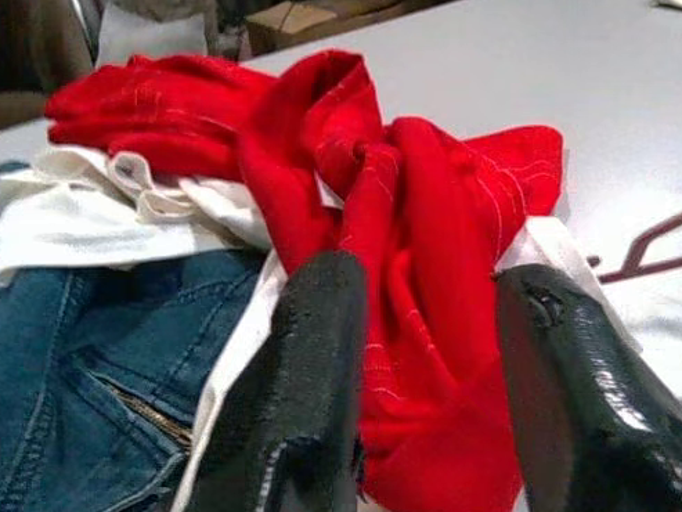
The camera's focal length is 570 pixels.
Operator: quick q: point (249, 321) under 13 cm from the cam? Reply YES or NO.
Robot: NO
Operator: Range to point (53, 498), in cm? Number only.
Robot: 20.5
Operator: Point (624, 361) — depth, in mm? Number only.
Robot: 65
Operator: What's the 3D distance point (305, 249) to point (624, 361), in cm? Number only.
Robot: 17.0
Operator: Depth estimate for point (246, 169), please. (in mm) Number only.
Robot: 282
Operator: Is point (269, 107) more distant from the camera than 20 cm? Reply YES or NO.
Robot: YES
